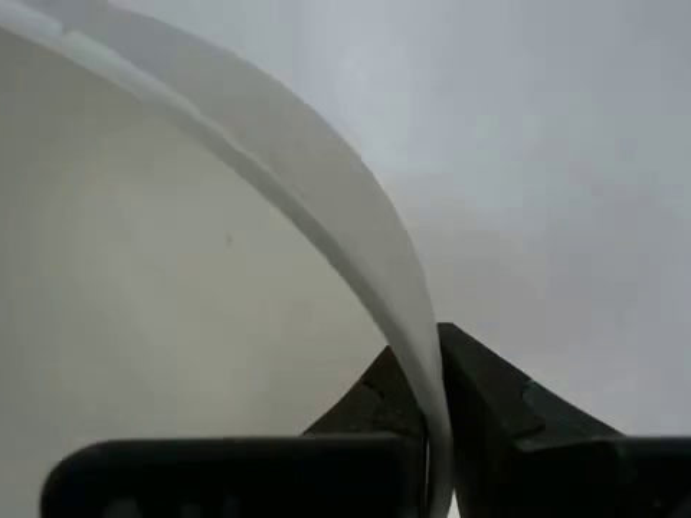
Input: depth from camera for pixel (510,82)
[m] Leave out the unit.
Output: 0.236
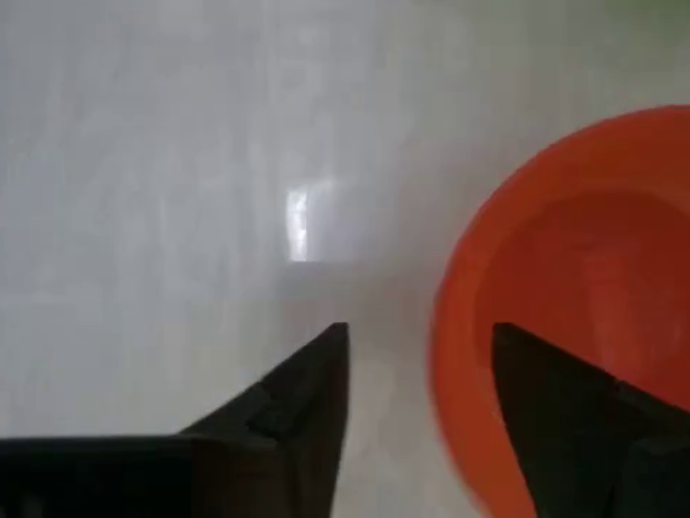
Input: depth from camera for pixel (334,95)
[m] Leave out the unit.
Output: 0.166
